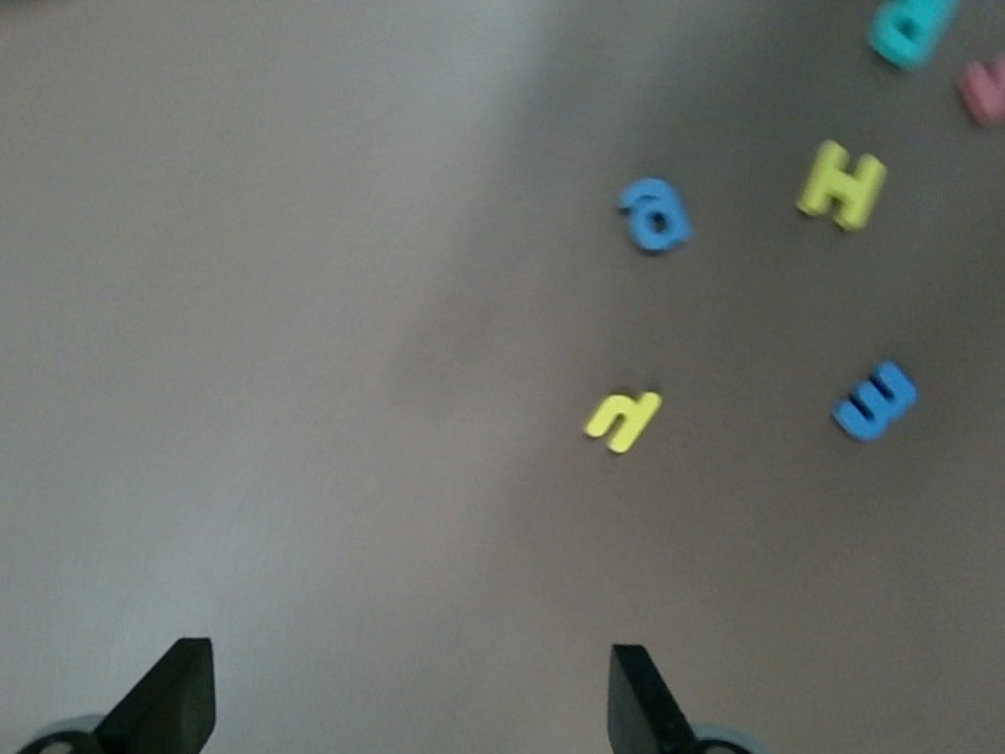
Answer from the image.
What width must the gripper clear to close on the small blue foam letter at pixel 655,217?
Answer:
roughly 2.5 cm
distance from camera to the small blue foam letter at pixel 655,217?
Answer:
That's 32.0 cm.
